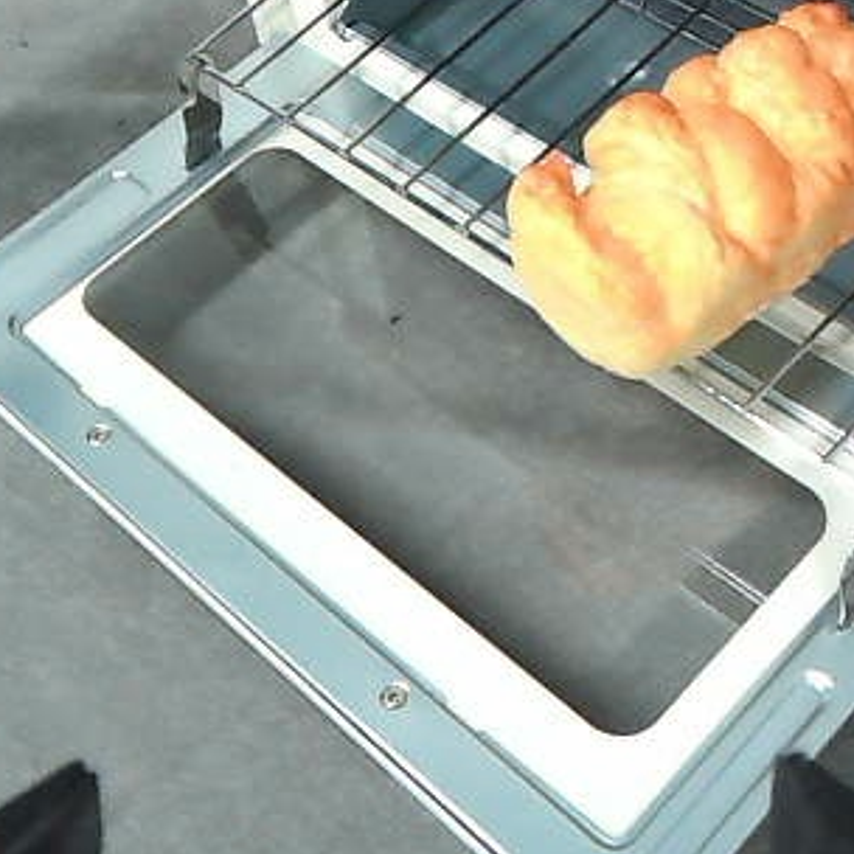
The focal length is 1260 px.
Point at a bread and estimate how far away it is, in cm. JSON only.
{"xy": [731, 175], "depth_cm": 28.7}
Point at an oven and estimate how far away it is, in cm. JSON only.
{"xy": [574, 591], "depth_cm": 37.2}
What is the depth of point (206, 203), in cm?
46.8
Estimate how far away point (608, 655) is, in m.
0.361
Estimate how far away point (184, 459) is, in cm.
36.9
